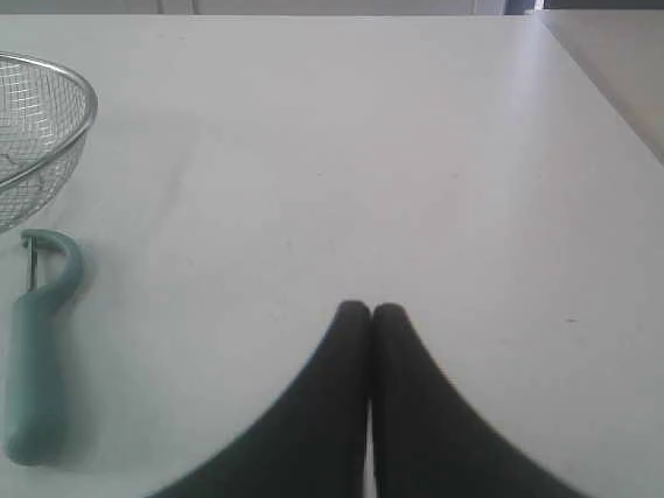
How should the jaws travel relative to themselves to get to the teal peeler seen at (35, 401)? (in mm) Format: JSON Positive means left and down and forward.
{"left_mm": 148, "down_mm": 106, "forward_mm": 111}
